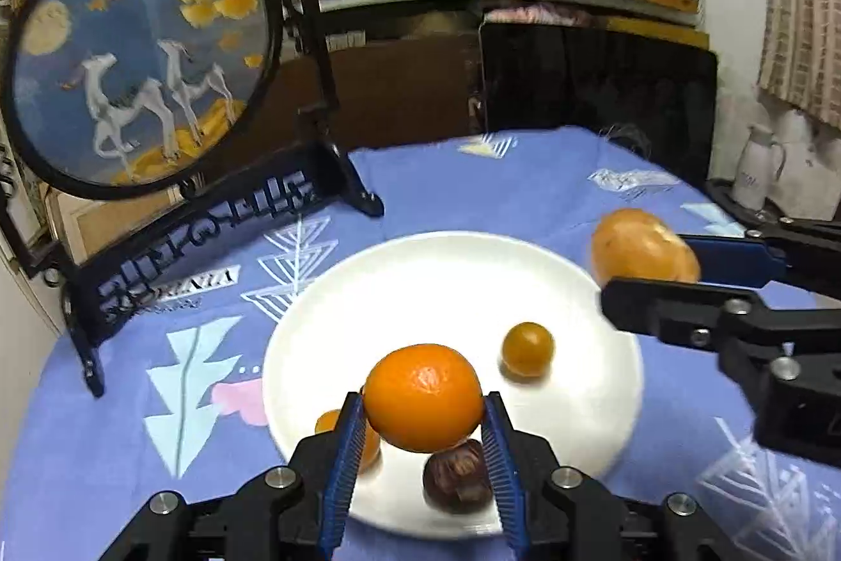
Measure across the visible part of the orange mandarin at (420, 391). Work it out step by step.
Real span: about 3.2 cm
Endpoints: (408, 346), (436, 451)
Span in pixels = sqrt((436 - 408)^2 + (451 - 346)^2) = 109 px
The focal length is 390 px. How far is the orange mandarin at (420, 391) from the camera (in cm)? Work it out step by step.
Depth = focal length * real span / span in pixels = 390 * 3.2 / 109 = 11.4 cm
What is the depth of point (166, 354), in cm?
31.3
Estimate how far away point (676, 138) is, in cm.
113.6
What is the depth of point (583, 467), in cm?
19.3
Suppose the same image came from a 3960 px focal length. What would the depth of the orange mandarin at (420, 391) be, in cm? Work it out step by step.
Depth = focal length * real span / span in pixels = 3960 * 3.2 / 109 = 116.3 cm
